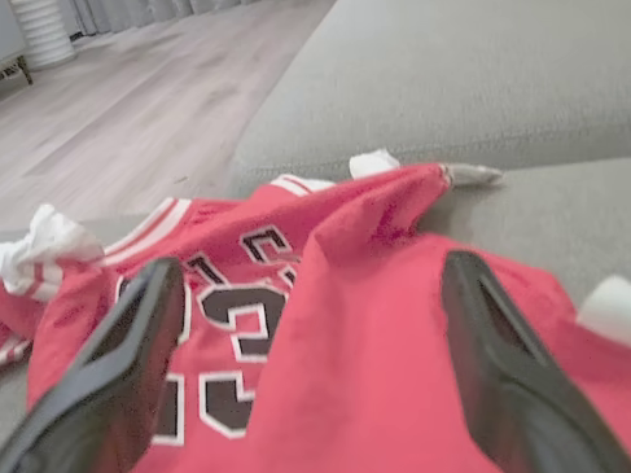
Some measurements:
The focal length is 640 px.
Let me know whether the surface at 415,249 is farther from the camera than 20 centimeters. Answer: Yes.
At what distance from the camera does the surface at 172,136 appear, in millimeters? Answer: Its depth is about 1824 millimeters.
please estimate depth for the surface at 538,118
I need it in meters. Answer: About 0.540 meters.
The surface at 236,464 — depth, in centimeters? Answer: The surface at 236,464 sits about 20.9 centimeters away.
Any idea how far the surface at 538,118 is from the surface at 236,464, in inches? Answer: It's about 16.9 inches.
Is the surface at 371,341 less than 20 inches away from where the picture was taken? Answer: Yes.
